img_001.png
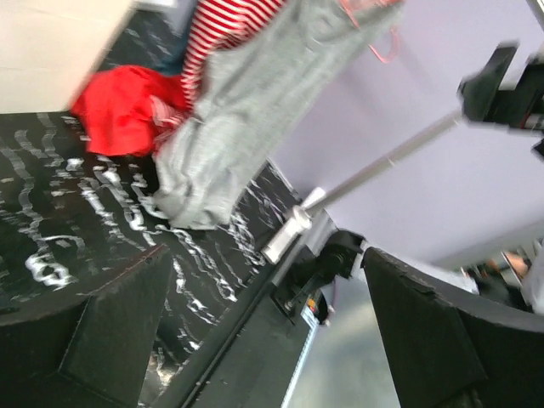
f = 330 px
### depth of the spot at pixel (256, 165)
Roughly 62.0 cm.

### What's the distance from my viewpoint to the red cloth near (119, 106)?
Roughly 45.8 cm.

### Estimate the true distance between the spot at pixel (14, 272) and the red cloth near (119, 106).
Roughly 24.9 cm.

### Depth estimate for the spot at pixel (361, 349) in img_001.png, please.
Roughly 73.1 cm.

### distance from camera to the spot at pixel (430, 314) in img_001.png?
Roughly 8.7 cm.

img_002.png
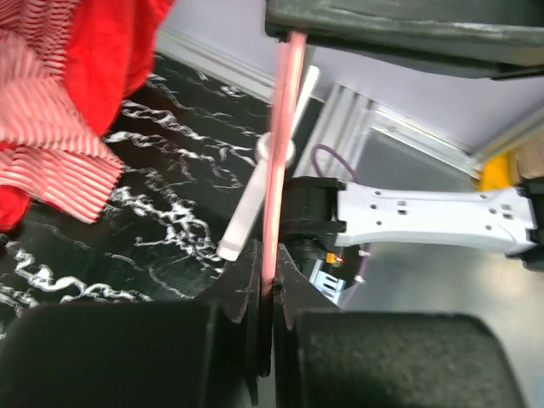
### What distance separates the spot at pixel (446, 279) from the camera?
Roughly 51.0 cm.

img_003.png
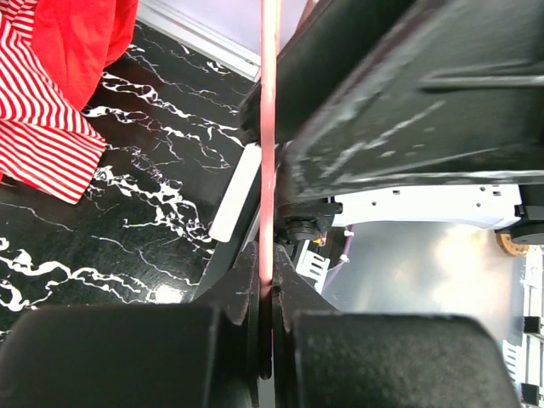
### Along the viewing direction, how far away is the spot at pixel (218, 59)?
Roughly 56.7 cm.

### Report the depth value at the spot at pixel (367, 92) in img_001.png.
Roughly 78.5 cm.

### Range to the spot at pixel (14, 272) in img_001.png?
Roughly 31.9 cm.

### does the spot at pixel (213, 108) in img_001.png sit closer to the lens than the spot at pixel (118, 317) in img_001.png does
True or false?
False.

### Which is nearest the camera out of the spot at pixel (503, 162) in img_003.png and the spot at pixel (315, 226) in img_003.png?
The spot at pixel (503, 162) in img_003.png.

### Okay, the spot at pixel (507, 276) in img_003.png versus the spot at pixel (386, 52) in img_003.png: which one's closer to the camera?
The spot at pixel (386, 52) in img_003.png.

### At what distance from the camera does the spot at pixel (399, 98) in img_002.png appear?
Roughly 58.9 cm.

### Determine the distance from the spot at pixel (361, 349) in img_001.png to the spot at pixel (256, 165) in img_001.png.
Roughly 46.9 cm.

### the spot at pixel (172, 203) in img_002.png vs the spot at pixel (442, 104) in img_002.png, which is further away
The spot at pixel (442, 104) in img_002.png.

